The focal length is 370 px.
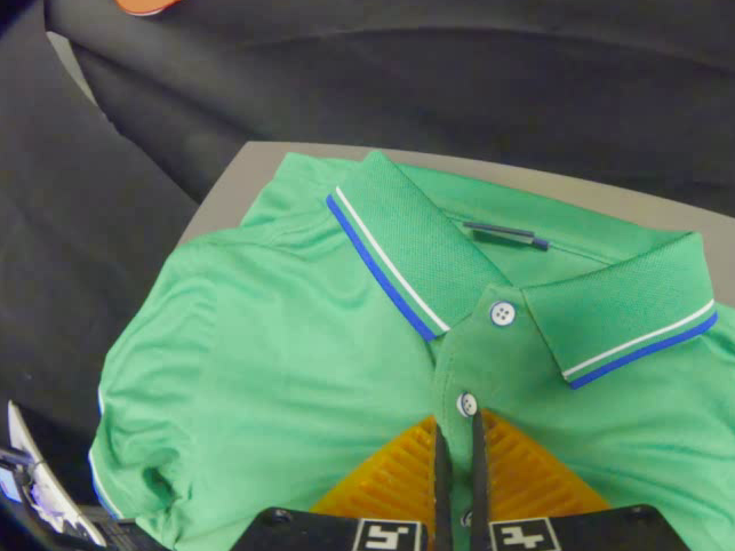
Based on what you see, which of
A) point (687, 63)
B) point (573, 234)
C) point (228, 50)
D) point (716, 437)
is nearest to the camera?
point (716, 437)

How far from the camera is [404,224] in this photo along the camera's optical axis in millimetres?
166

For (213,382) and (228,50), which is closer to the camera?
(213,382)

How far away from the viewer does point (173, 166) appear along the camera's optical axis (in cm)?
81.4

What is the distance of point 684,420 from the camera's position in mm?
93

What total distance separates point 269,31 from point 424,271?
21.30 inches

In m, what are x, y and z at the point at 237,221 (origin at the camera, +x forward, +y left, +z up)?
(0.219, 0.084, 0.038)

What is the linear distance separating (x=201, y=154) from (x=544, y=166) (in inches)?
30.52

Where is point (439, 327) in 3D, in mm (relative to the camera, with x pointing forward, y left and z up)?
(148, -29, -25)

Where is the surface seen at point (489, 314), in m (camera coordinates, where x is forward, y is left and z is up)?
(0.139, -0.048, -0.018)

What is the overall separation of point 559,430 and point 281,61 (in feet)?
2.113

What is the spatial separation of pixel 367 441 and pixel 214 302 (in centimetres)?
11.6

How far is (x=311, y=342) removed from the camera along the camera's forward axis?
0.167 m

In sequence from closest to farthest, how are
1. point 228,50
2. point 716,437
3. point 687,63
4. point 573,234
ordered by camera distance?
point 716,437 → point 573,234 → point 687,63 → point 228,50

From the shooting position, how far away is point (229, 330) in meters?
0.182

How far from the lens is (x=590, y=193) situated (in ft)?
0.539

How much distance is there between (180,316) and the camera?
0.195m

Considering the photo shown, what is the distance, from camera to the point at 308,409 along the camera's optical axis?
0.493 ft

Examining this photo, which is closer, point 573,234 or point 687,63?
point 573,234

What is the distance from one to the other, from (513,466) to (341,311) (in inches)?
4.18

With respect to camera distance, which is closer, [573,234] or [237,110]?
[573,234]

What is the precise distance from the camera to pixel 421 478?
9.6 centimetres

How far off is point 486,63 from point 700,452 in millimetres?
534
